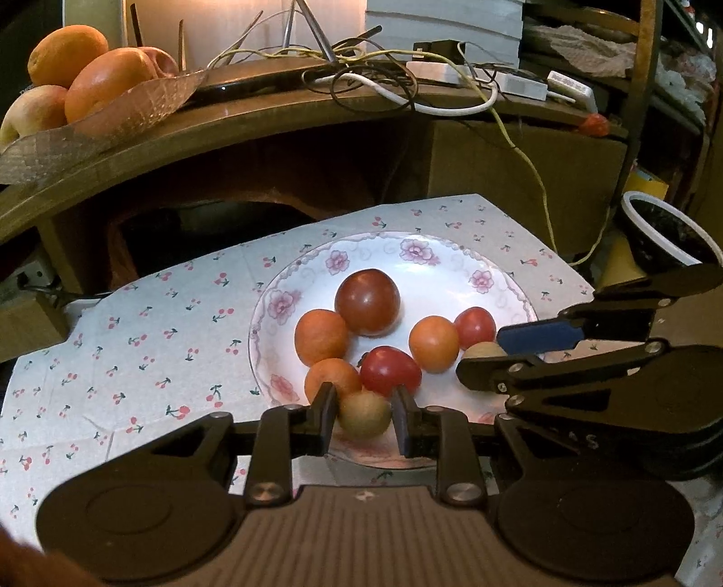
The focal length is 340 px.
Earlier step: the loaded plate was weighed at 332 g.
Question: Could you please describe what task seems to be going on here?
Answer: Grippers seem to be picking up small round fruits or vegetables from a plate.

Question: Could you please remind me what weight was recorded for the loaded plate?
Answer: The loaded plate was recorded at 332 g.

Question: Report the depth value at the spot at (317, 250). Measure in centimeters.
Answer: It's roughly 24.4 cm from the lens.

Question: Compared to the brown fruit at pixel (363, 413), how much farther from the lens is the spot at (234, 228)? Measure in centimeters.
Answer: 21.7 cm more distance.

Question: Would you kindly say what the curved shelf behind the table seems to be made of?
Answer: The curved shelf seems to be made of wood.

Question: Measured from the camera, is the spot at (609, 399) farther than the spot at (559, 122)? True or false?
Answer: False.

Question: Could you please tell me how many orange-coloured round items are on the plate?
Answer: Three orange-coloured items.

